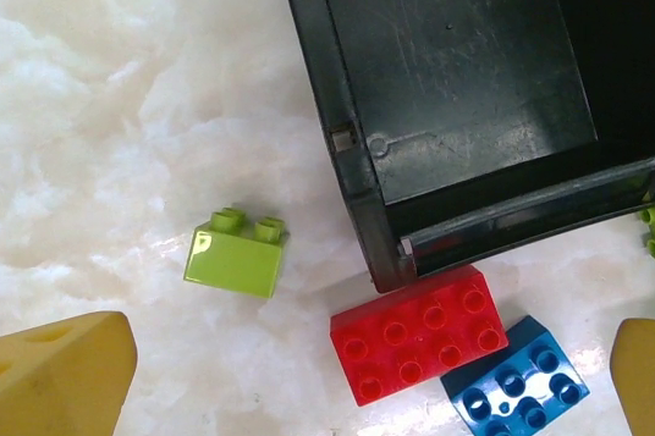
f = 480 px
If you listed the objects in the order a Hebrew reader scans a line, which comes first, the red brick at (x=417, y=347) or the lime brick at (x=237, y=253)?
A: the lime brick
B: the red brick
B
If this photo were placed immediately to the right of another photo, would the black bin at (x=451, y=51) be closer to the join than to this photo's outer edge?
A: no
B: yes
A
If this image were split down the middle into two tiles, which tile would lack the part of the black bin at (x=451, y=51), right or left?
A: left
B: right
A
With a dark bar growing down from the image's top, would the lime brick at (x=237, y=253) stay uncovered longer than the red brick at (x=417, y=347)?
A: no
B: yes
A
